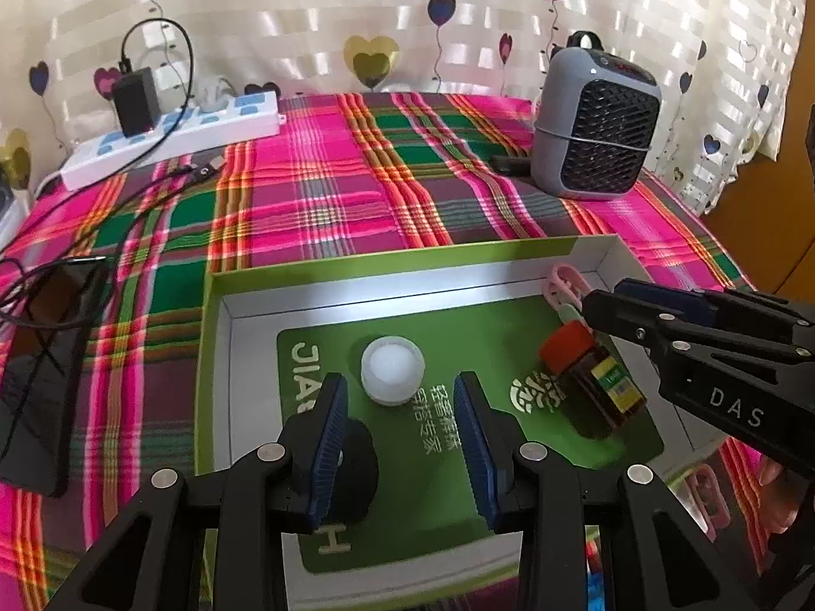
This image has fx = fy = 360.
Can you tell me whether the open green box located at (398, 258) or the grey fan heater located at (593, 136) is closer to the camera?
the open green box
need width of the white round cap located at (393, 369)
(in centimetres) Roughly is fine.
3 centimetres
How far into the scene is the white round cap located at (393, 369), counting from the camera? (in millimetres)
150 millimetres
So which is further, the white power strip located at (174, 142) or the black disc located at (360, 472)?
the white power strip
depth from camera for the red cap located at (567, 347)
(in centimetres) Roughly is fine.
15 centimetres
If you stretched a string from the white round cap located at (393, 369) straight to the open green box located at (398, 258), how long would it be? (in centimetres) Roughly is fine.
5 centimetres
